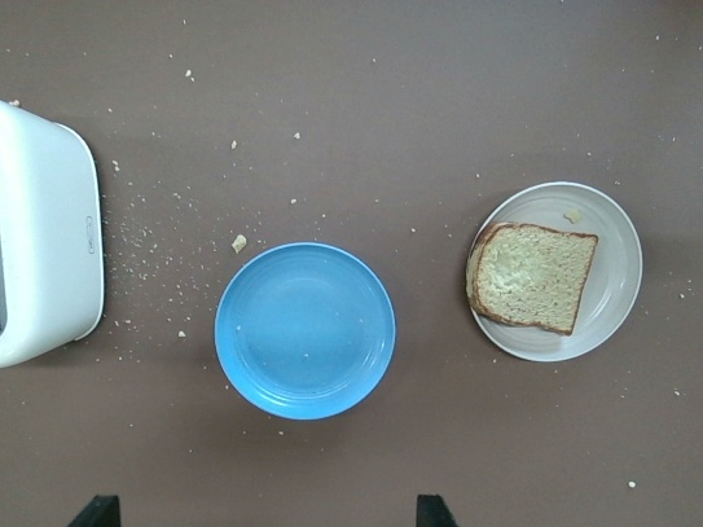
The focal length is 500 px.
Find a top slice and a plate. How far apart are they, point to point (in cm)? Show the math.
Top slice: pixel (526, 268), depth ~ 53.3 cm
Plate: pixel (304, 324), depth ~ 56.7 cm
Gap across the image ~ 24.3 cm
Depth gap = 56.7 - 53.3 = 3.4 cm
Straight-line distance = sqrt(gap across the image**2 + depth gap**2) = sqrt(24.3**2 + 3.4**2) = 24.5 cm
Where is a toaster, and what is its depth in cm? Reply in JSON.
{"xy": [8, 175], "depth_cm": 38.3}
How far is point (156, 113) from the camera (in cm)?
53.0
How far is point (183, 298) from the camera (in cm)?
56.4
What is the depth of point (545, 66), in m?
0.533
